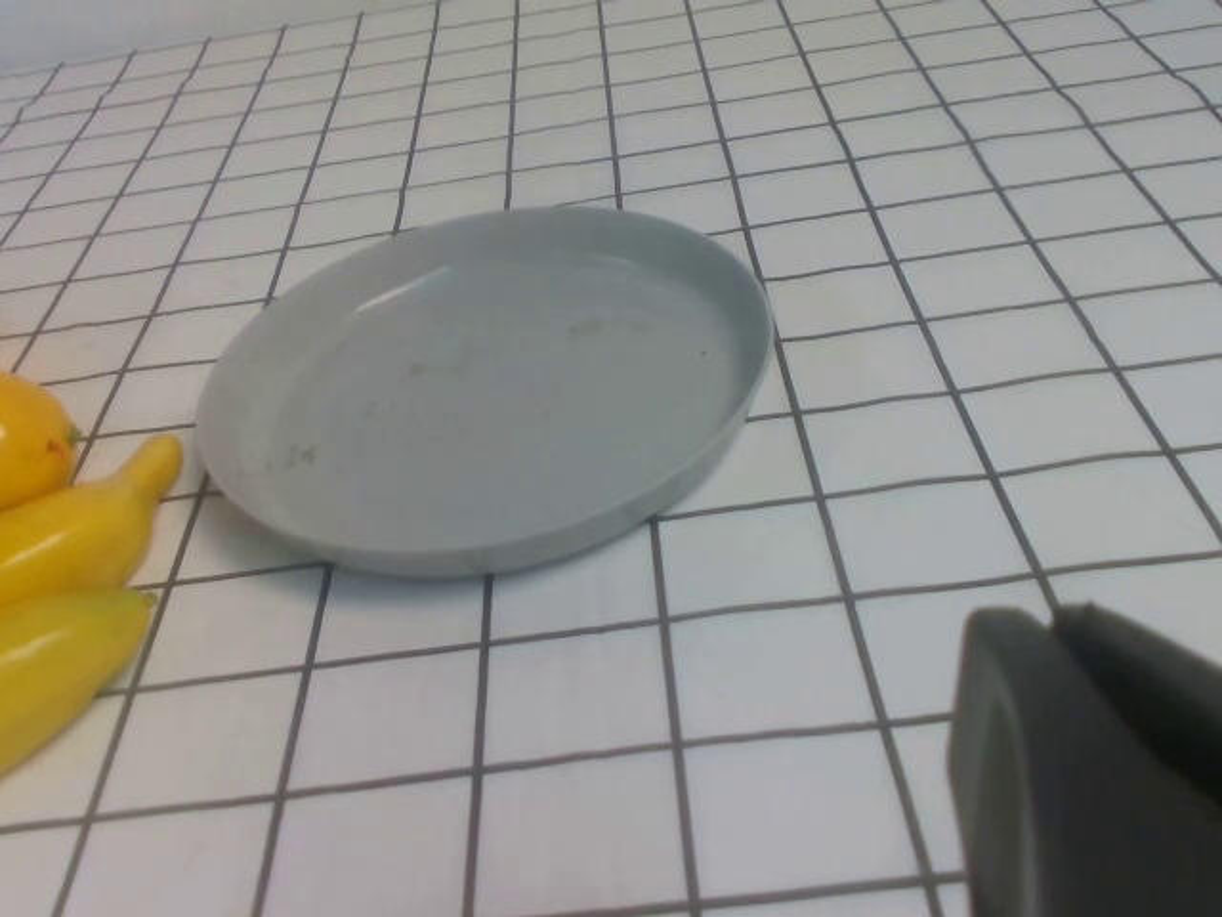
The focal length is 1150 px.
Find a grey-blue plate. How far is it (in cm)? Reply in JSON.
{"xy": [487, 383], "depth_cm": 40.0}
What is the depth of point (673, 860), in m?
0.255
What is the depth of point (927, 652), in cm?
28.9
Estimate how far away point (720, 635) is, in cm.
30.2
